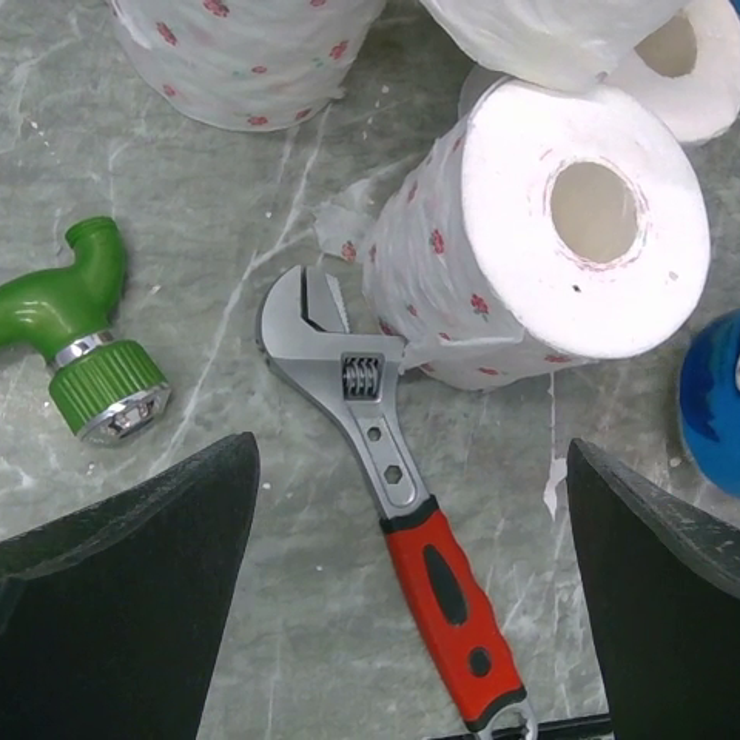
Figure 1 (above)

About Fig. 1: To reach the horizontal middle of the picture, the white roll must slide left.
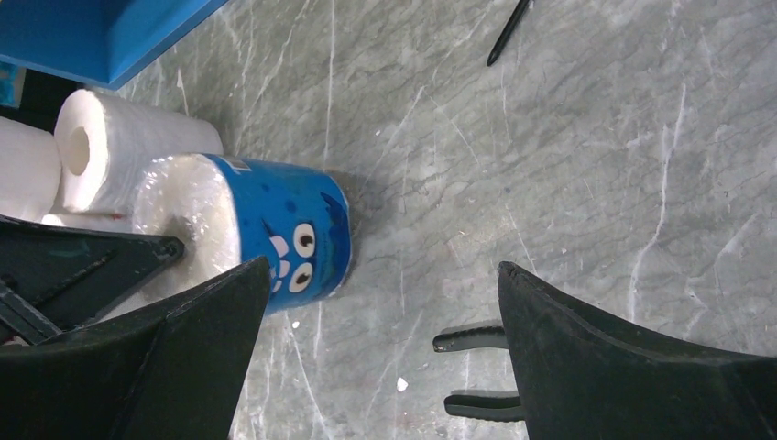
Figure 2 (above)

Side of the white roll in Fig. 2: left.
